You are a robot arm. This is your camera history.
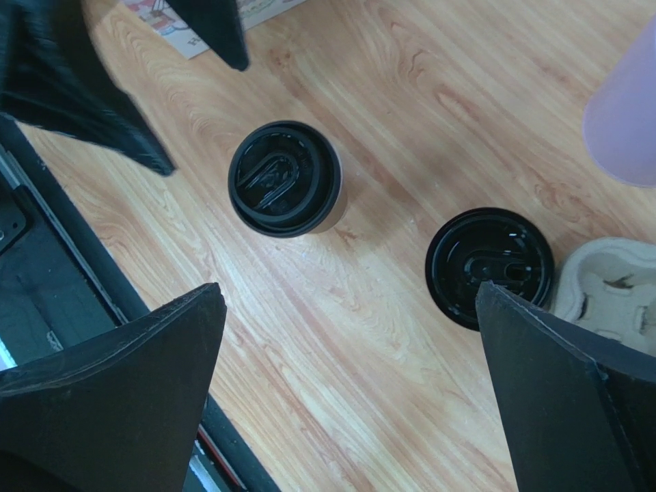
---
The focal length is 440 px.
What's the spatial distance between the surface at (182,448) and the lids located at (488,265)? 0.263 meters
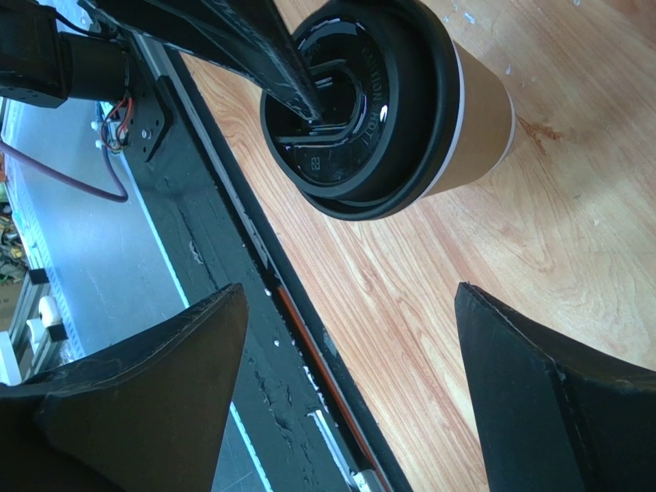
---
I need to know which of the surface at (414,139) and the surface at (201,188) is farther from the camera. The surface at (201,188)
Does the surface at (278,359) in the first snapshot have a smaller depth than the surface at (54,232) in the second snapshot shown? Yep
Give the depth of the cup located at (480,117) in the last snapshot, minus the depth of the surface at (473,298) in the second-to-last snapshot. -0.147 meters
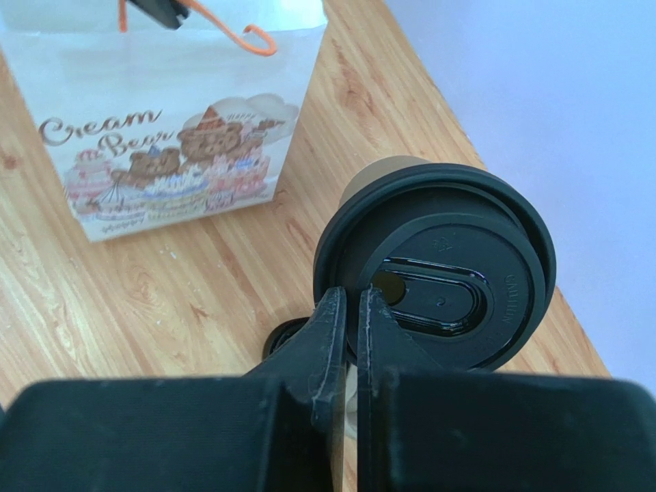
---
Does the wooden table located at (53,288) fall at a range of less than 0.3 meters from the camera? Nope
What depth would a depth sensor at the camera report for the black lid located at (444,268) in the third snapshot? 0.145 meters
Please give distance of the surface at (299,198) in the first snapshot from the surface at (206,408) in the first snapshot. 0.257 meters
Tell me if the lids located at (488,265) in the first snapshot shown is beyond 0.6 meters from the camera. Nope
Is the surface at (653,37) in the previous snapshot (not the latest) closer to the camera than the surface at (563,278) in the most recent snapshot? Yep
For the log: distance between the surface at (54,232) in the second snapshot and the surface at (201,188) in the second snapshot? 0.446 meters
